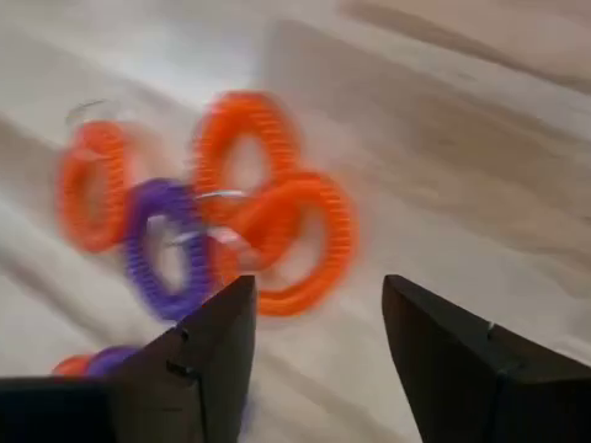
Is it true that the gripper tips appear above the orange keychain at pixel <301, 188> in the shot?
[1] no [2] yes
1
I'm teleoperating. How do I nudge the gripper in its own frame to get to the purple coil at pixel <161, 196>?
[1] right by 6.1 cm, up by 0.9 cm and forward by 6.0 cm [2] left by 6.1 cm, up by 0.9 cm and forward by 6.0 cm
2
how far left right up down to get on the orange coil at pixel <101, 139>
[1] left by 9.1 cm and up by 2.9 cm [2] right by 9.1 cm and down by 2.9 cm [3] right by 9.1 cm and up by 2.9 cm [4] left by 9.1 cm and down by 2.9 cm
1
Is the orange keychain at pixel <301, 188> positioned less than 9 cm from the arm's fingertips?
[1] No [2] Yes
2
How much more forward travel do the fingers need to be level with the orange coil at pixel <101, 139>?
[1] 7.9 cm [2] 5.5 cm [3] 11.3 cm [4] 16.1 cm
1
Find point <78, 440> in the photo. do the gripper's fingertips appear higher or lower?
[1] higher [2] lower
1
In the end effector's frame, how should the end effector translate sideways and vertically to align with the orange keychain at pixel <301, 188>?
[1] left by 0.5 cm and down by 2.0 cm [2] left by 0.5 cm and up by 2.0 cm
2
